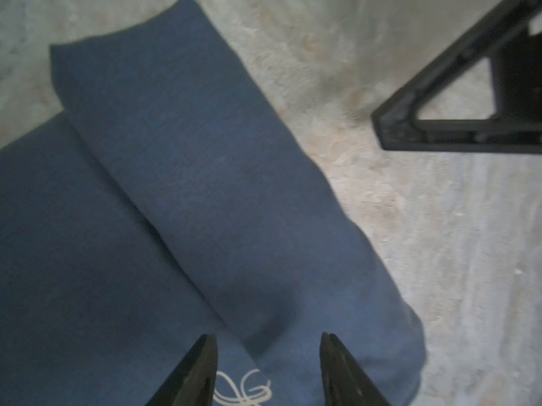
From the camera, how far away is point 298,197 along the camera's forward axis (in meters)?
0.137

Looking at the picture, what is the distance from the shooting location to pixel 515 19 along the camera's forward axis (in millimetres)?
76

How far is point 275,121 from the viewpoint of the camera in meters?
0.141

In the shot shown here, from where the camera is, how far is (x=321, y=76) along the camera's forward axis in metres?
0.155

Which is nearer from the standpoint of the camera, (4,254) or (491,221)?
(4,254)

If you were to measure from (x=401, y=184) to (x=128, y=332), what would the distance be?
19.6 centimetres

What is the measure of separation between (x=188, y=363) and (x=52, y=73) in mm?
144

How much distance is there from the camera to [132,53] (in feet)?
0.399

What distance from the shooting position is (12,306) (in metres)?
0.111

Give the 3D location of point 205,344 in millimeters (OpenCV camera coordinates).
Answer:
(-24, 49, 83)

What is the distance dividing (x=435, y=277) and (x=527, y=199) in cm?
11.8

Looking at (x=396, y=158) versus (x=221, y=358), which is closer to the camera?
(x=221, y=358)

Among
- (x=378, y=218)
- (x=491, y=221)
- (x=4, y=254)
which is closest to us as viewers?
(x=4, y=254)

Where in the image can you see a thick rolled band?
[182, 157]

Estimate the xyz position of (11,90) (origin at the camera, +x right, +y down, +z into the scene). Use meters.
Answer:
(-0.128, -0.052, 0.115)

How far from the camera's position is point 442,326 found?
172 mm

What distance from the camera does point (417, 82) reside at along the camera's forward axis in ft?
0.272

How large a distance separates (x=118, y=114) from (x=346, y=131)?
0.136 m
